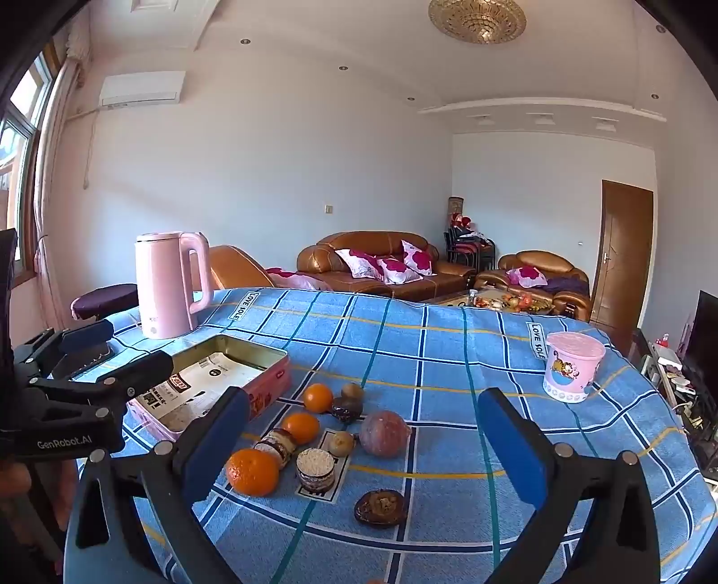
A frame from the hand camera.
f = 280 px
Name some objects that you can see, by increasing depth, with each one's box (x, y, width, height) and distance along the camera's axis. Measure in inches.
1. orange tangerine: [225, 448, 54, 49], 7.2 in
2. small brown longan: [328, 431, 27, 27], 9.5 in
3. orange tangerine: [281, 412, 39, 33], 10.0 in
4. pink plastic cup: [543, 332, 63, 71], 11.5 in
5. orange tangerine: [302, 383, 31, 31], 12.0 in
6. small brown longan: [341, 383, 23, 17], 13.0 in
7. pink metal tin box: [128, 335, 163, 106], 14.3 in
8. pink electric kettle: [136, 232, 77, 107], 18.0 in
9. brown leather armchair: [190, 245, 86, 46], 49.7 in
10. brown leather sofa: [297, 231, 179, 70], 100.7 in
11. brown leather sofa: [475, 250, 117, 72], 118.2 in

